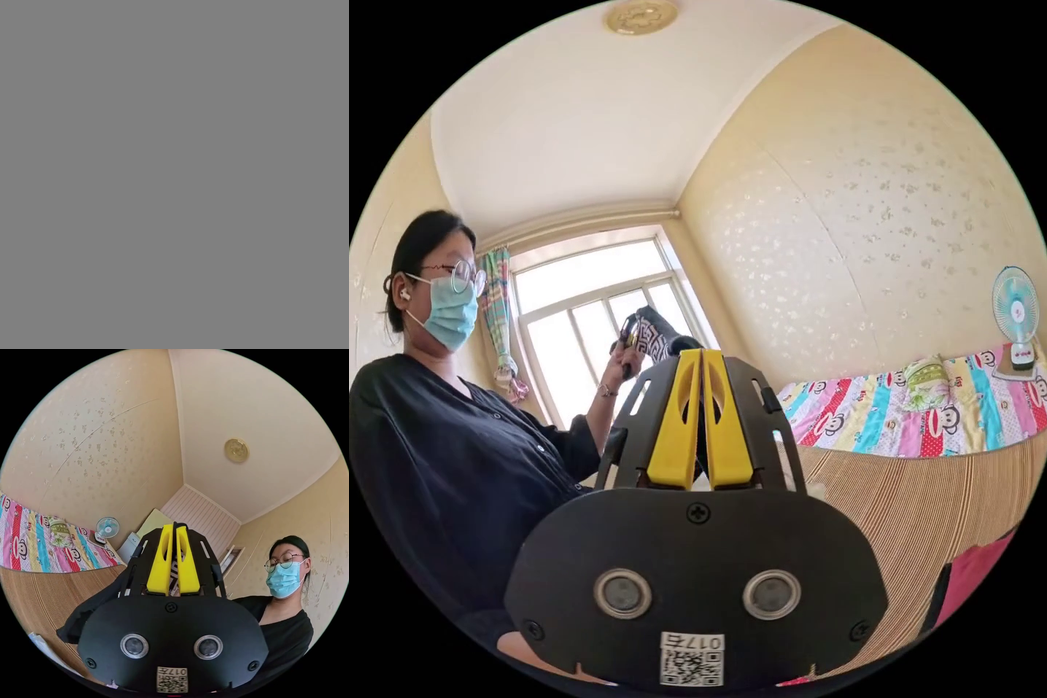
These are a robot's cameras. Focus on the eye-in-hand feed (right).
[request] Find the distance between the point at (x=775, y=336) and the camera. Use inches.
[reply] About 76.2 in.
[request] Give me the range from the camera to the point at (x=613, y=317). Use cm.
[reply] About 209.4 cm.
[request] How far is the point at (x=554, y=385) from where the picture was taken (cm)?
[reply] About 169.8 cm.
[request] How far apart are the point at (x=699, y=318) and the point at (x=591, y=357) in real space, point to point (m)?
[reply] About 1.277 m.
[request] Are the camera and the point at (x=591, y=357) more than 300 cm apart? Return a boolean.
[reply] False
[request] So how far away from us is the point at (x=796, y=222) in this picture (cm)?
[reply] About 128.0 cm.
